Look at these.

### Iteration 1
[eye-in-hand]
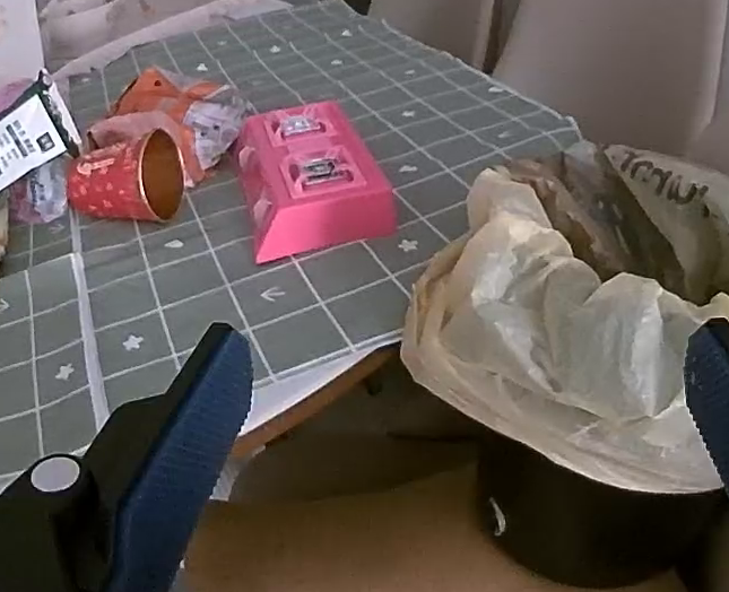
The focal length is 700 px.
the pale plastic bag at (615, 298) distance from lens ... 310 mm
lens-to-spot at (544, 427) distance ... 345 mm

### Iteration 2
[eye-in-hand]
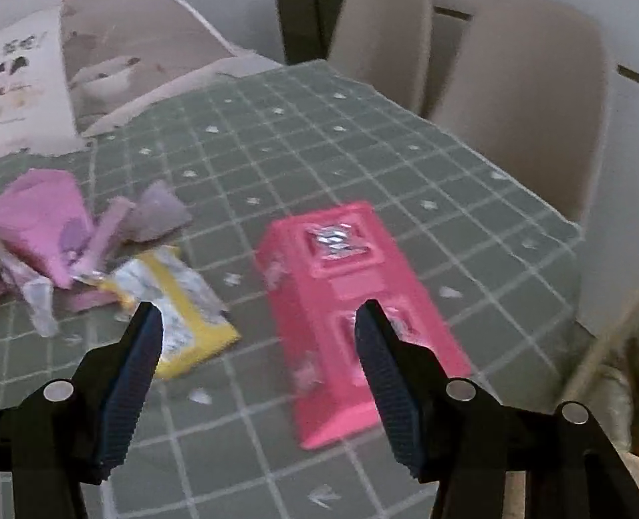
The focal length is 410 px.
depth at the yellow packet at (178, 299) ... 289 mm

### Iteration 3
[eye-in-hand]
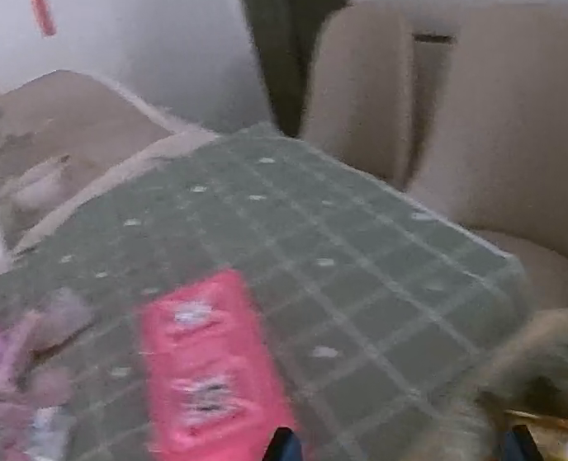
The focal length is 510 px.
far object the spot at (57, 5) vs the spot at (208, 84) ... The spot at (208, 84)
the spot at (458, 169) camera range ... 942 mm

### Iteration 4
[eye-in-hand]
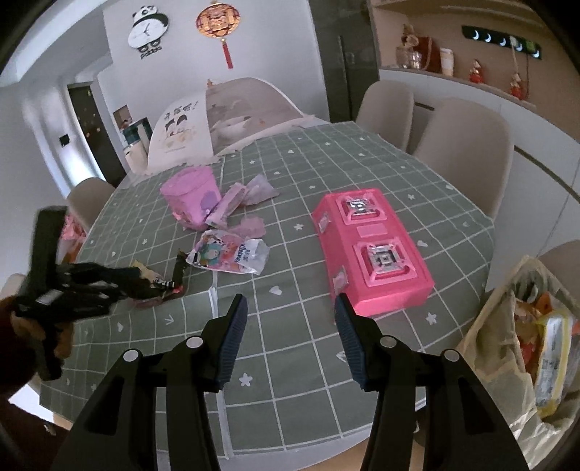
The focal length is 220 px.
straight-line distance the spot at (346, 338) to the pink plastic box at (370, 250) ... 144 mm
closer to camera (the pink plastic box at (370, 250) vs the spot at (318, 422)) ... The spot at (318, 422)
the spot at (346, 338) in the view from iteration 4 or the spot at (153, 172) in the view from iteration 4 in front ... The spot at (346, 338) in the view from iteration 4
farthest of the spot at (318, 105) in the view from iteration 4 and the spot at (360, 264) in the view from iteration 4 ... The spot at (318, 105) in the view from iteration 4
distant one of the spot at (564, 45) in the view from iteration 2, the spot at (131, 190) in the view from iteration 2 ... The spot at (564, 45) in the view from iteration 2
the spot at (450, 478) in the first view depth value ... 595 mm
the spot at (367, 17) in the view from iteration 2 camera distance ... 1061 mm
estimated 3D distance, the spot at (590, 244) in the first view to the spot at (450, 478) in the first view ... 294 mm
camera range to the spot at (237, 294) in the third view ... 366 mm
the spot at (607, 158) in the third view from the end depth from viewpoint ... 812 mm
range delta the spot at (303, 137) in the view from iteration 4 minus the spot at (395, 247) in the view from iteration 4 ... 380 mm
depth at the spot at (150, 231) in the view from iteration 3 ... 606 mm
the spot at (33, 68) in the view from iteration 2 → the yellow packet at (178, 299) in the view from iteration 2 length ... 586 mm
